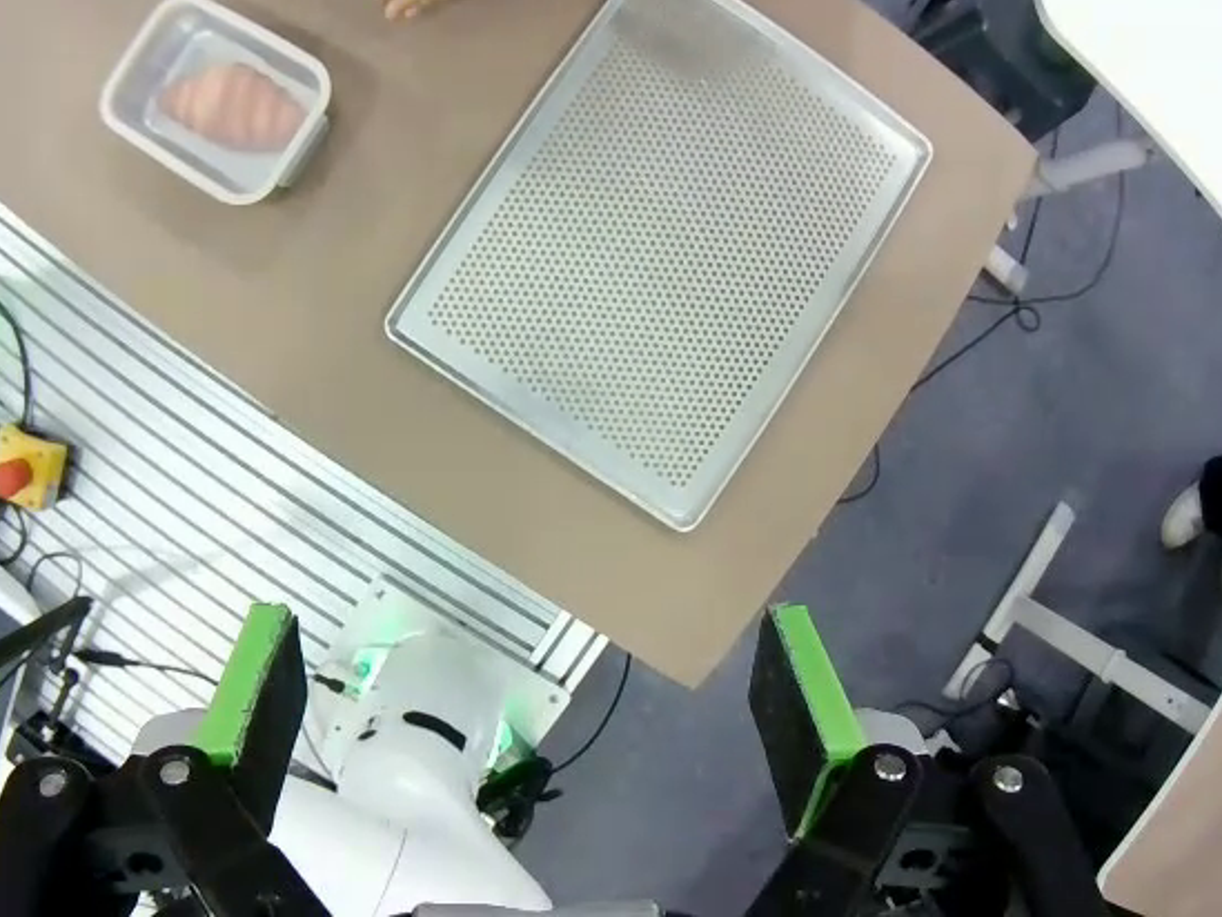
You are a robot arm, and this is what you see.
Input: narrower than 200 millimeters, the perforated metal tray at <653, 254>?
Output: nope
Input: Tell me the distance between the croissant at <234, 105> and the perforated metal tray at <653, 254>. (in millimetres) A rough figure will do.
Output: They're about 376 millimeters apart.
